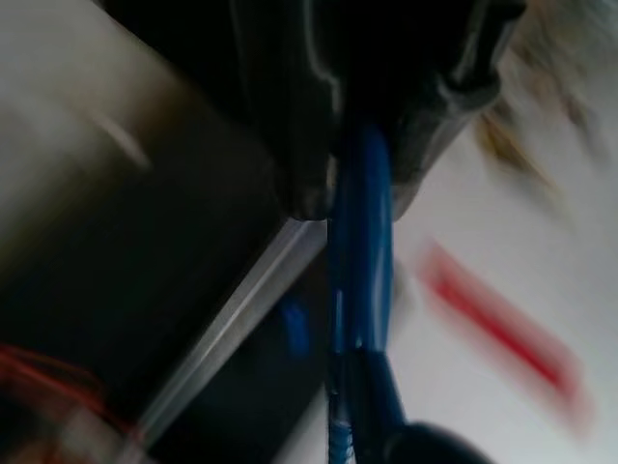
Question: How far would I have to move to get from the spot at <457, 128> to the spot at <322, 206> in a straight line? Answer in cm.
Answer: 3.0 cm

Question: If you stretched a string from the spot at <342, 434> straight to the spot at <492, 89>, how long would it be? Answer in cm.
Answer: 9.3 cm

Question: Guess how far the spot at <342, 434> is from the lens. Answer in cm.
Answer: 10.7 cm

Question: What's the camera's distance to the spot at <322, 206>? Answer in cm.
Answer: 8.2 cm

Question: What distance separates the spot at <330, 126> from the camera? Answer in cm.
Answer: 6.5 cm

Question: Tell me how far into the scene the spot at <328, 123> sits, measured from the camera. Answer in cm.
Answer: 6.5 cm

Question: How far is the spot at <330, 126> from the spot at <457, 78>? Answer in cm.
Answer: 2.2 cm

